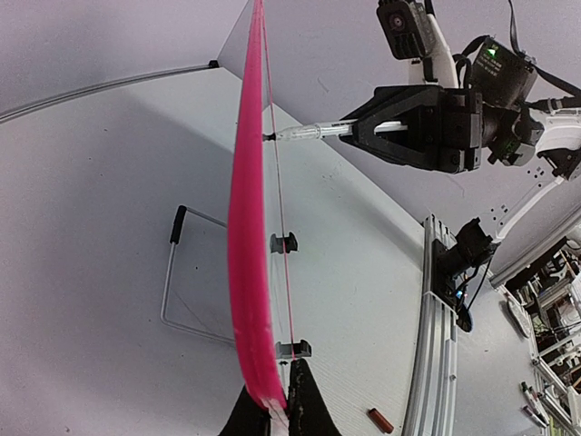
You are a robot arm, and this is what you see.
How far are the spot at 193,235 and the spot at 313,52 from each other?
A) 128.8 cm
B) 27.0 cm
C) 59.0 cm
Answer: C
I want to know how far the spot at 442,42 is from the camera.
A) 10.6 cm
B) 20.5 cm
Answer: B
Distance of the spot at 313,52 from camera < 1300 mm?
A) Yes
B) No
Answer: A
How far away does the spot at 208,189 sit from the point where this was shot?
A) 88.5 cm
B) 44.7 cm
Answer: B
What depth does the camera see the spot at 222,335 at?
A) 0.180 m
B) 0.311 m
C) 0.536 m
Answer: B
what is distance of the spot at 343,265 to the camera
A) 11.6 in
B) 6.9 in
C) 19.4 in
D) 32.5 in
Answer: C
